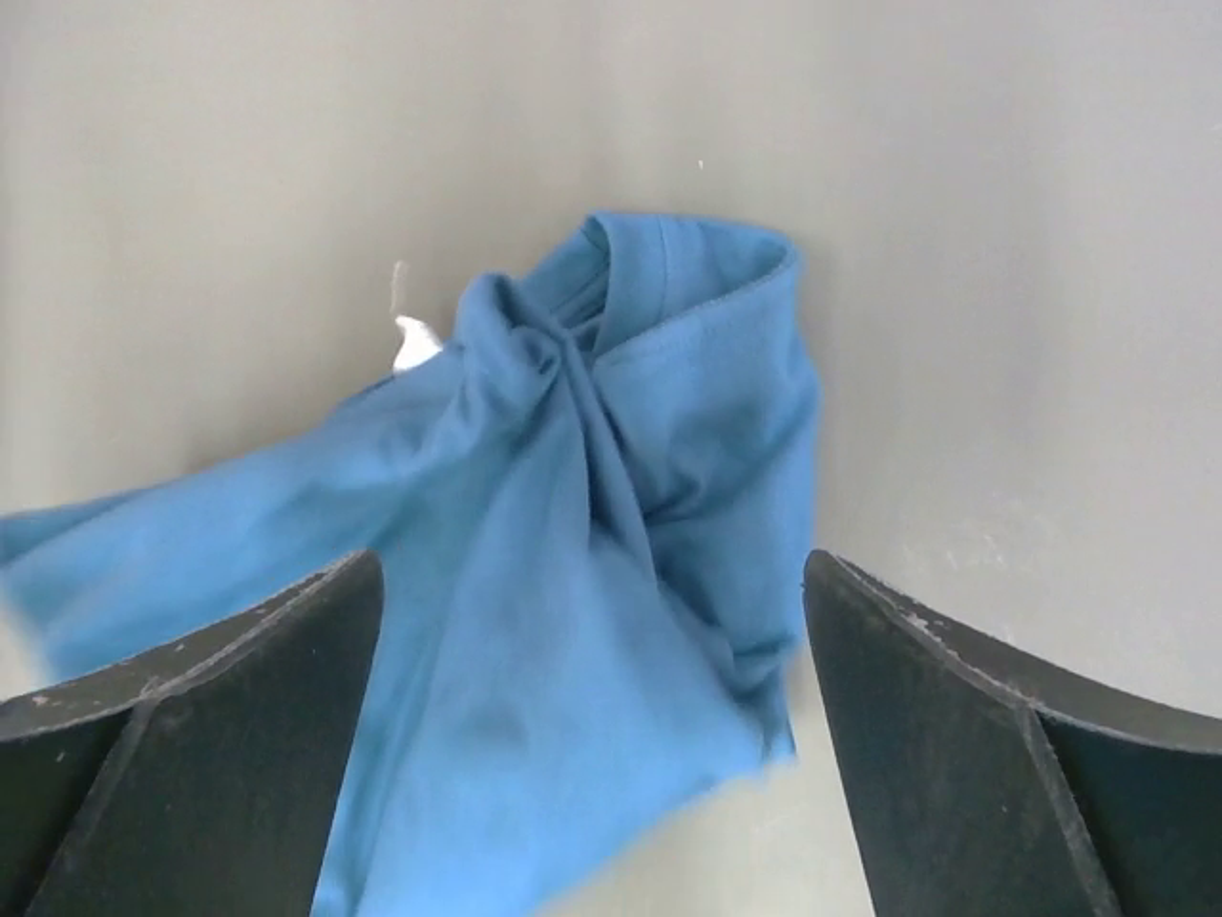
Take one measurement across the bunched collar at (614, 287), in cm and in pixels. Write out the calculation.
Real span ~ 9.7 cm
Opposite edges: (477, 280), (791, 297)
Span in pixels = sqrt((791 - 477)**2 + (297 - 280)**2) = 314 px
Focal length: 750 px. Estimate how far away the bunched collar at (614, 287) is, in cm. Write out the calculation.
Depth = focal length * real span / span in pixels = 750 * 9.7 / 314 = 23.2 cm
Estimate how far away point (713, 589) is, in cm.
24.9
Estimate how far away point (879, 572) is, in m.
0.257
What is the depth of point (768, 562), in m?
0.248
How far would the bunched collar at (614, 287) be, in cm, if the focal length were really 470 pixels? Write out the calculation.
Depth = focal length * real span / span in pixels = 470 * 9.7 / 314 = 14.5 cm
